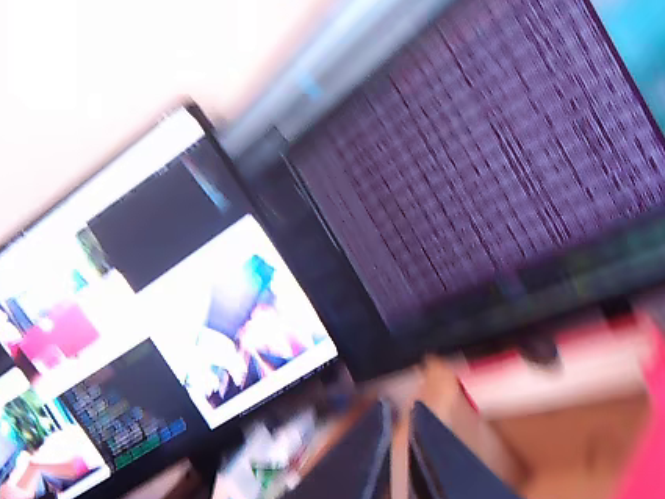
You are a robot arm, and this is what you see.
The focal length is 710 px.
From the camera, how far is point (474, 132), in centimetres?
56.3
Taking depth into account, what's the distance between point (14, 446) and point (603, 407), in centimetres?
89.7
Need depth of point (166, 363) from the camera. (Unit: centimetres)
98.5
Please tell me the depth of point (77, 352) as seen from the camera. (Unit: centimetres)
101.4
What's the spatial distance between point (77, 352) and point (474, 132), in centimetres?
69.0
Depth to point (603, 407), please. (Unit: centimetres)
52.1
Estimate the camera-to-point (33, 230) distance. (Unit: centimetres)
98.1
